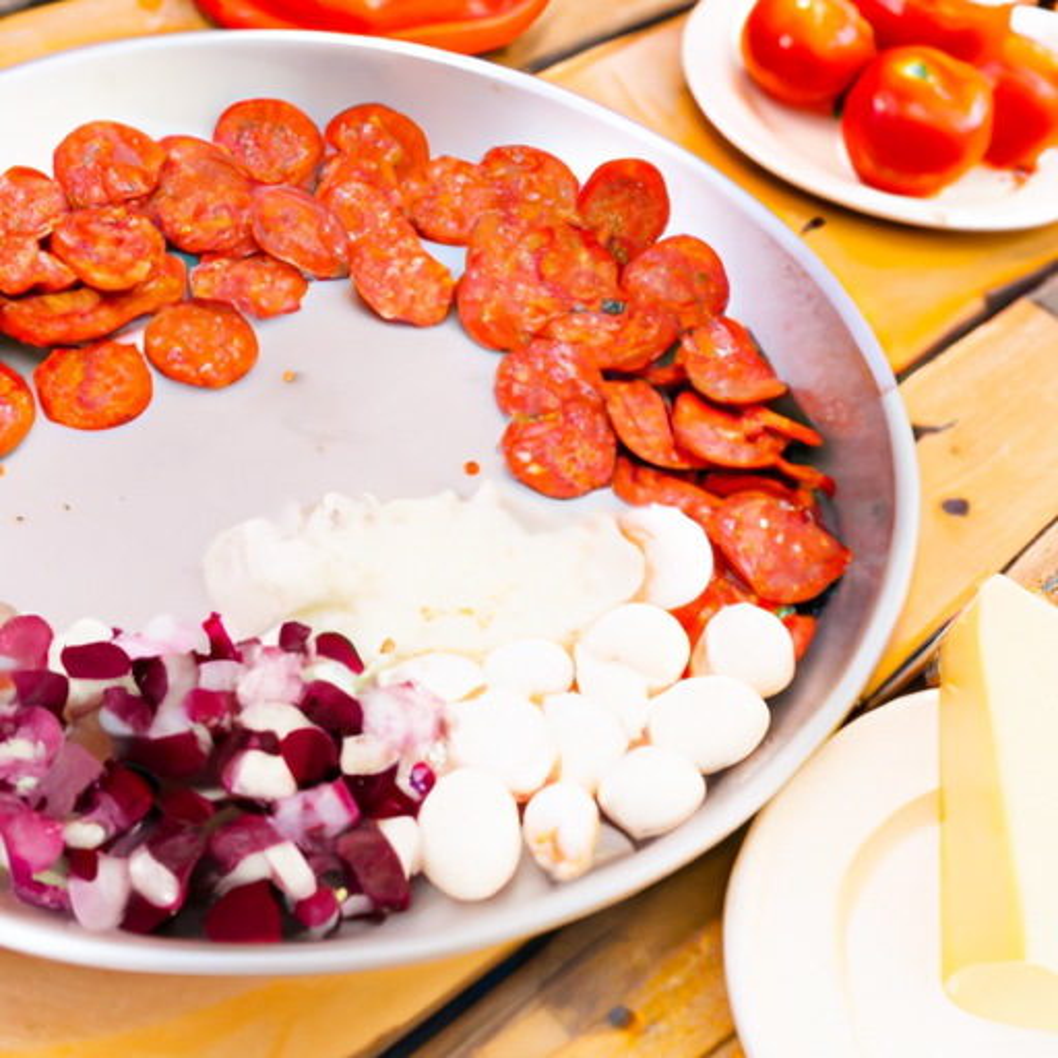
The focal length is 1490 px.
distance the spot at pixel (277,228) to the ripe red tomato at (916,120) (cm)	23
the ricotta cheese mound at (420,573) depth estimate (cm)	44
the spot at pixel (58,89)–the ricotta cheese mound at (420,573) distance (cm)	21
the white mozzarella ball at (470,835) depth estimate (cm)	37
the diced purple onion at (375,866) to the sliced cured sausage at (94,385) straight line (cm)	18
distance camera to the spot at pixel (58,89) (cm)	49
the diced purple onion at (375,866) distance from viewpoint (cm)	36
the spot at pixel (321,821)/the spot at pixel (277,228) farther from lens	spot at pixel (277,228)
